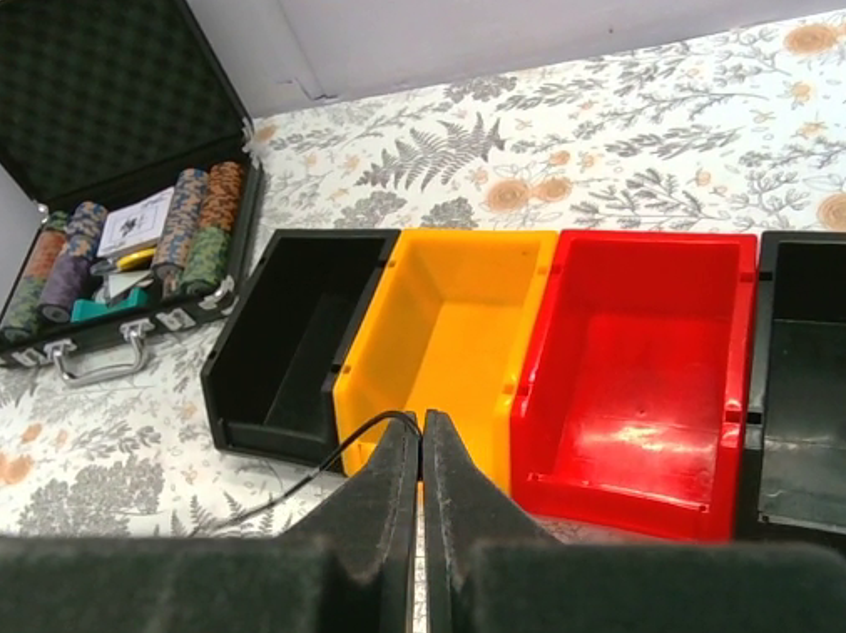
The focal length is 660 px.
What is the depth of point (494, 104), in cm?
66.4
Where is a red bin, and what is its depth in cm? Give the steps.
Pixel: (626, 420)
Edges: (619, 527), (643, 233)
Apparent size = sqrt((643 - 619)**2 + (527 - 233)**2) = 295 px
Physical size ~ 18.0 cm
Distance from the camera = focal length * physical size / apparent size = 660 * 18.0 / 295 = 40.3 cm
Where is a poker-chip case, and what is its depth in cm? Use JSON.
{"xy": [87, 79], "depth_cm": 68.4}
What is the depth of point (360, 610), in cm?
4.4
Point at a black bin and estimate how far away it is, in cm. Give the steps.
Pixel: (270, 371)
Edges: (256, 455), (322, 230)
Apparent size = sqrt((322 - 256)**2 + (455 - 230)**2) = 234 px
Physical size ~ 18.1 cm
Distance from the camera = focal length * physical size / apparent size = 660 * 18.1 / 234 = 51.1 cm
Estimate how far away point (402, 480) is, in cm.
10.1
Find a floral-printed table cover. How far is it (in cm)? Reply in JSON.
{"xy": [816, 121], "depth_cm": 51.3}
